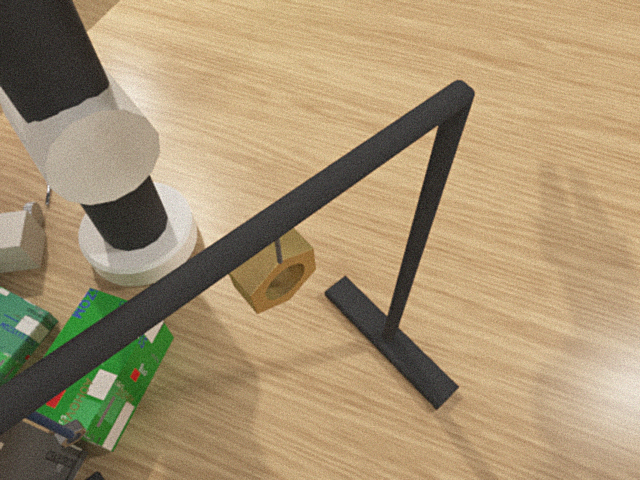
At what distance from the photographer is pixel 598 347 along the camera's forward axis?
513 mm

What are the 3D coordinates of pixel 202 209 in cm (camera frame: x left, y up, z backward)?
(14.0, 3.6, -60.6)

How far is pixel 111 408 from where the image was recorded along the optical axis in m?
0.433

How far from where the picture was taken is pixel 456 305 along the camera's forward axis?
1.766 feet

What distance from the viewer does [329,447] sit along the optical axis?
462 mm

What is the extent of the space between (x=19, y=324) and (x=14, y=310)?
18 millimetres

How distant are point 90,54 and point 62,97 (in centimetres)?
3.8

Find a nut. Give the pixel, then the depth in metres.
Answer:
[76, 430], 0.207 metres

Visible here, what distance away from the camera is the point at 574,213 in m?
0.602

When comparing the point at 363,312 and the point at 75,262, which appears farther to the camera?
the point at 75,262

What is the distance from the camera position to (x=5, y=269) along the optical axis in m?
0.555

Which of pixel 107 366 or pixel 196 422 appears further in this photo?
pixel 196 422

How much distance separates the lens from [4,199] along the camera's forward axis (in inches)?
24.20

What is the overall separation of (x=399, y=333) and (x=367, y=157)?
0.326 meters

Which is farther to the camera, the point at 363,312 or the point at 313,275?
the point at 313,275

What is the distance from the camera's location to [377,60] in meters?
0.752

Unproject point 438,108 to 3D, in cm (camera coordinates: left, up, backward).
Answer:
(-5.4, 6.0, -23.1)

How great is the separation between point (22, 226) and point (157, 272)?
151 mm
